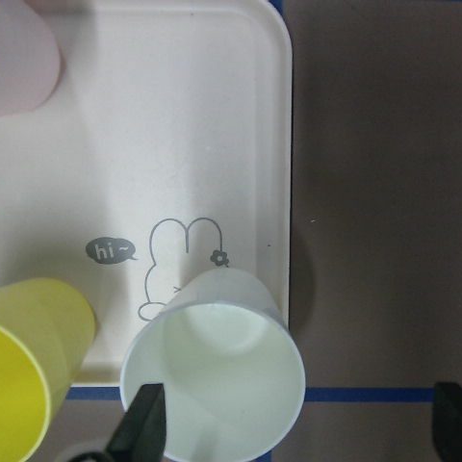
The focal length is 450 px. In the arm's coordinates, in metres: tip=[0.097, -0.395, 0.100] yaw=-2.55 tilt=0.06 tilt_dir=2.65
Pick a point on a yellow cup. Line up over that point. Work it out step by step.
Yellow cup: at (12, 370)
Where the gripper would land: (297, 358)
Offset right in the image ≈ -0.148 m
Offset up in the image ≈ -0.026 m
Image right, in the arm's axes = (cos(yaw), sin(yaw)) = (cos(-2.55), sin(-2.55)) = (-0.830, -0.558)
Image up, in the arm's axes = (-sin(yaw), cos(yaw)) = (0.558, -0.830)
Move = offset right × image right + offset up × image up = -0.148 × (-0.830, -0.558) + (-0.026) × (0.558, -0.830) = (0.108, 0.104) m
Target = tip + move = (0.097, -0.395) + (0.108, 0.104) = (0.205, -0.291) m
Distance to move = √(0.108² + 0.104²) = 0.150 m
Lined up already (within 0.02 m)? 0.150 ≥ 0.02, so no
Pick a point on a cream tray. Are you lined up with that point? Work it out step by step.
Cream tray: at (239, 115)
Where the gripper would land: (297, 358)
Offset right in the image ≈ -0.025 m
Offset up in the image ≈ 0.107 m
Image right, in the arm's axes = (cos(yaw), sin(yaw)) = (cos(-2.55), sin(-2.55)) = (-0.830, -0.558)
Image up, in the arm's axes = (-sin(yaw), cos(yaw)) = (0.558, -0.830)
Move = offset right × image right + offset up × image up = -0.025 × (-0.830, -0.558) + 0.107 × (0.558, -0.830) = (0.080, -0.075) m
Target = tip + move = (0.097, -0.395) + (0.080, -0.075) = (0.177, -0.470) m
Distance to move = √(0.080² + (-0.075)²) = 0.110 m
Lined up (within 0.02 m)? 0.110 ≥ 0.02, so no
